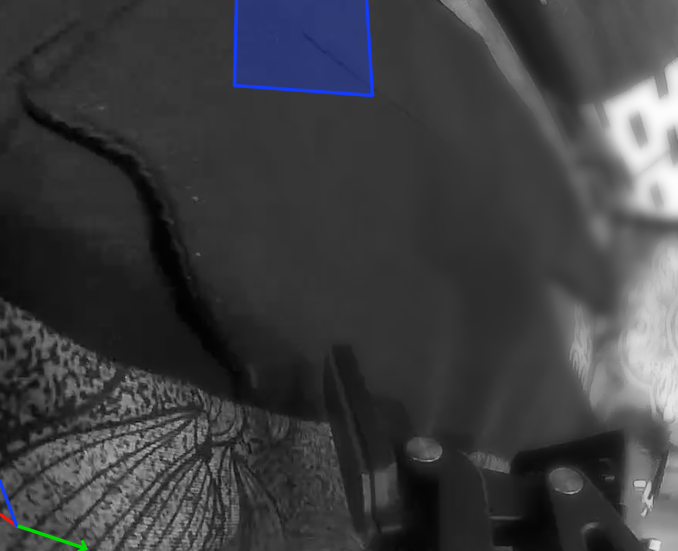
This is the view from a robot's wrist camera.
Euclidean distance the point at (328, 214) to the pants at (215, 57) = 0.066 meters
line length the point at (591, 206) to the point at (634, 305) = 0.181 meters
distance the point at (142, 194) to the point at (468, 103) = 0.227 meters
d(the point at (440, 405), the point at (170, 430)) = 0.155 meters
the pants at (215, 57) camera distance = 0.126 meters
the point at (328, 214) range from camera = 0.166 meters
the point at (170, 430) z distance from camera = 0.092 meters
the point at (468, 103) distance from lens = 0.274 meters
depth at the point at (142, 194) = 0.107 meters
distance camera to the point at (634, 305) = 0.656 meters
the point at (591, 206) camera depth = 0.726 meters
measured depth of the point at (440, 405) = 0.219 meters
